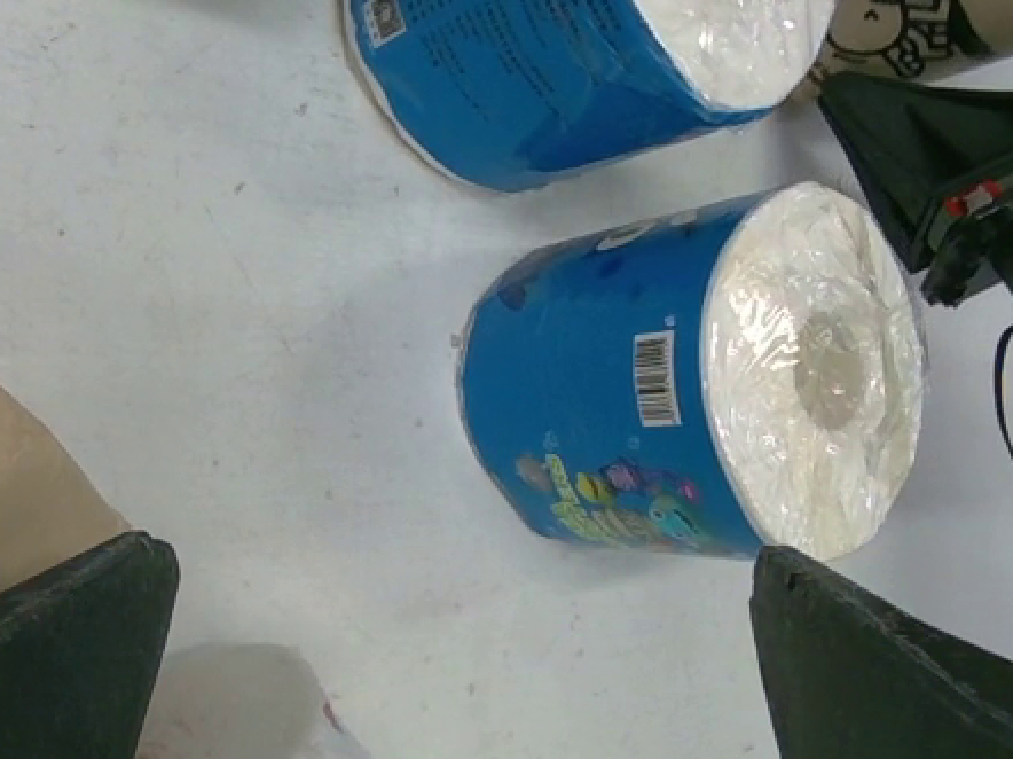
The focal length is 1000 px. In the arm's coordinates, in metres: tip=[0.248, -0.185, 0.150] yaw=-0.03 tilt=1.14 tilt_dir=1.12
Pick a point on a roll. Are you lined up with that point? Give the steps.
Roll: at (587, 21)
Spot straight below the gripper: (115, 547)
Offset right in the image ≈ 0.077 m
Offset up in the image ≈ 0.132 m
Image right, in the arm's axes = (cos(yaw), sin(yaw)) = (cos(-0.03), sin(-0.03)) = (1.000, -0.030)
Image up, in the arm's axes = (-sin(yaw), cos(yaw)) = (0.030, 1.000)
Move = offset right · image right + offset up · image up = 0.077 · (1.000, -0.030) + 0.132 · (0.030, 1.000) = (0.081, 0.130) m
Target = tip + move = (0.248, -0.185) + (0.081, 0.130) = (0.329, -0.055) m
Distance to move = √(0.081² + 0.130²) = 0.153 m
Lined up (within 0.02 m)? 0.153 ≥ 0.02, so no
